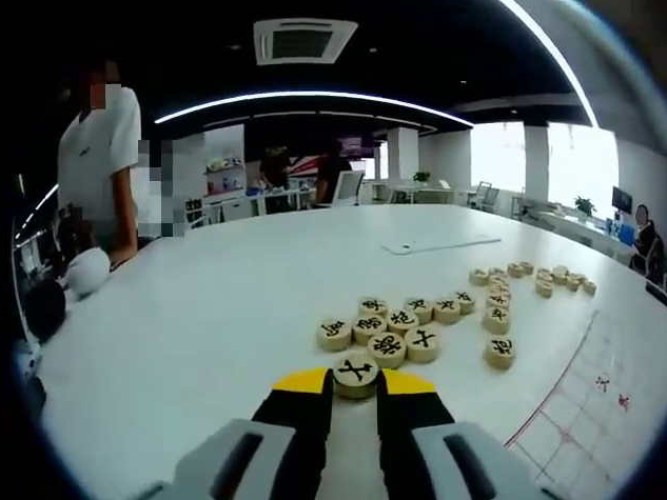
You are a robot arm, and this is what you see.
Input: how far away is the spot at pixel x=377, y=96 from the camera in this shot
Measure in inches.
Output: 135.7
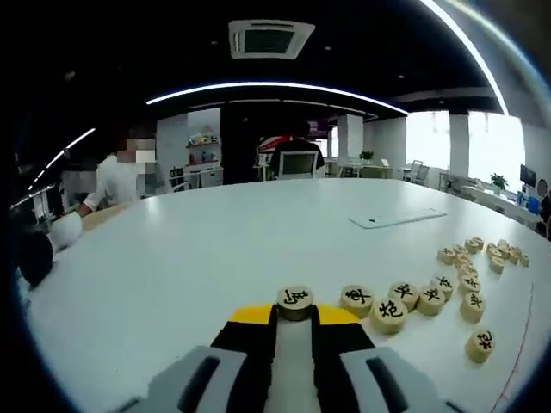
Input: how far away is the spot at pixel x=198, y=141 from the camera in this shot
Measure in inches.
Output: 131.3
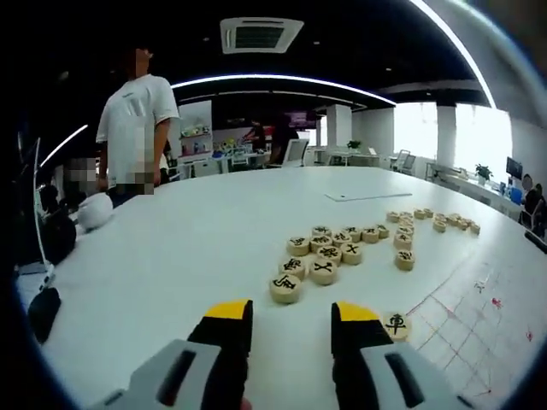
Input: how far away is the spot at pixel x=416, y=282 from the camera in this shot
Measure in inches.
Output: 5.6
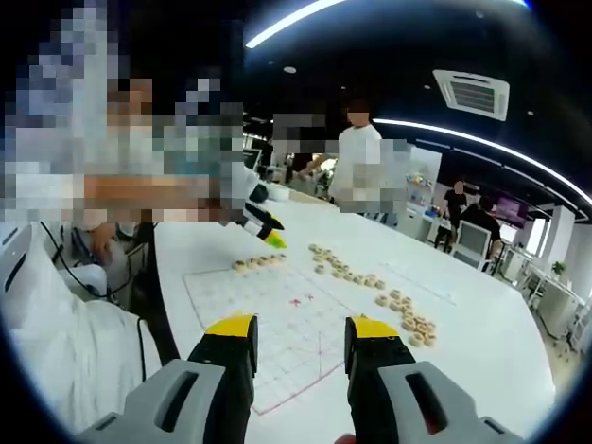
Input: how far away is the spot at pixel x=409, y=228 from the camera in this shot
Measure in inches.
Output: 117.0
